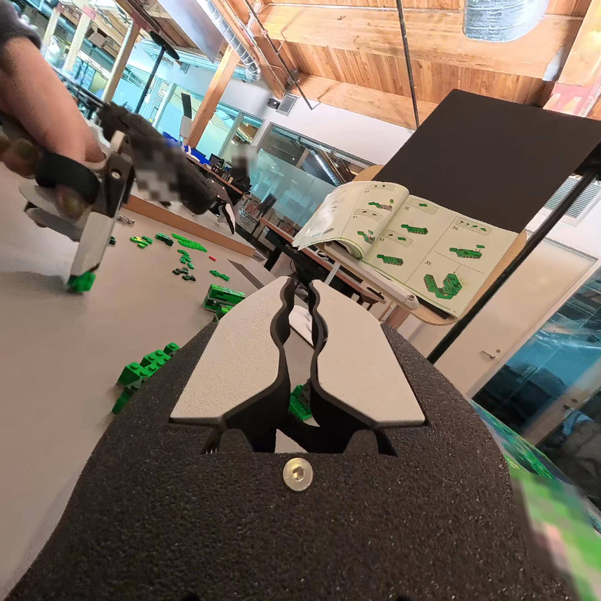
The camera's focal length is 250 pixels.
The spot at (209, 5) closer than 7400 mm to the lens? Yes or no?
Yes
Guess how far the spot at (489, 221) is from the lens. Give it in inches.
17 in
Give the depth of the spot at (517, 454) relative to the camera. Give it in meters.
0.31 m
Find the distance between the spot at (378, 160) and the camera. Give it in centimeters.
409 cm
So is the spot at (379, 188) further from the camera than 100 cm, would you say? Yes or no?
No
